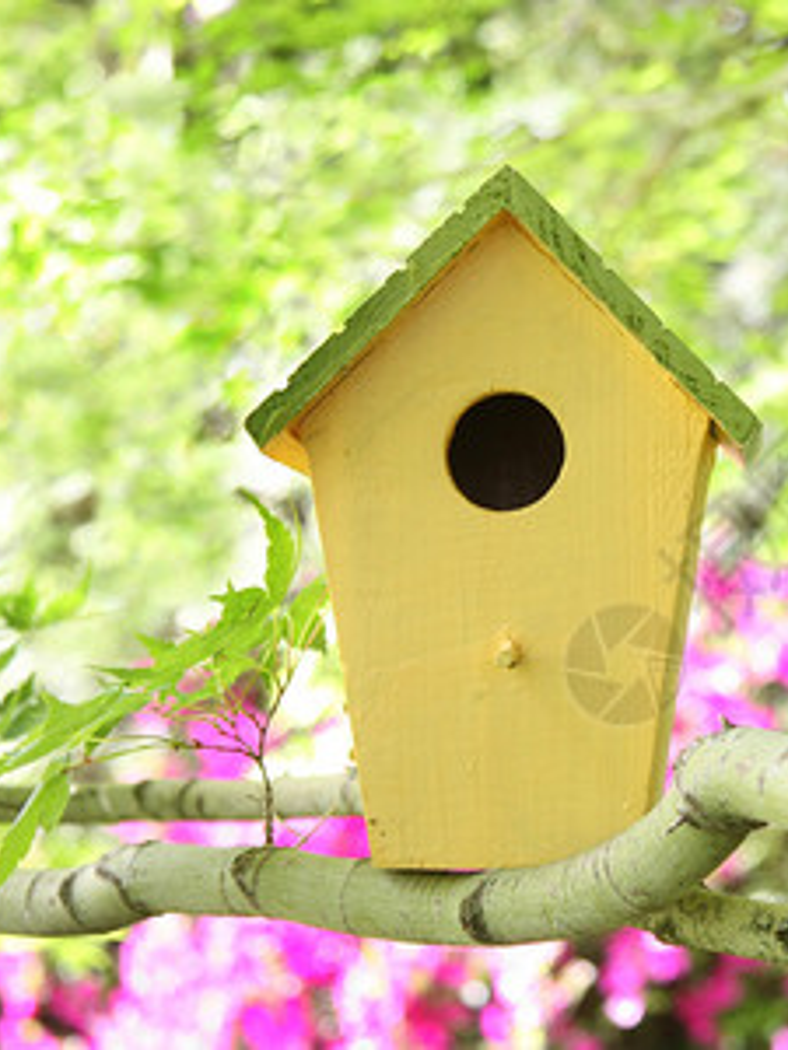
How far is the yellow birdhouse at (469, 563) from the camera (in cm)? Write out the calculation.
Endpoints: (504, 167), (500, 871)
Physical size ~ 20.3 cm
Size in the image = sqrt((504 - 500)**2 + (871 - 167)**2) = 704 px
Focal length ~ 4090 px
Distance from the camera = focal length * physical size / size in the image = 4090 * 20.3 / 704 = 117.9 cm
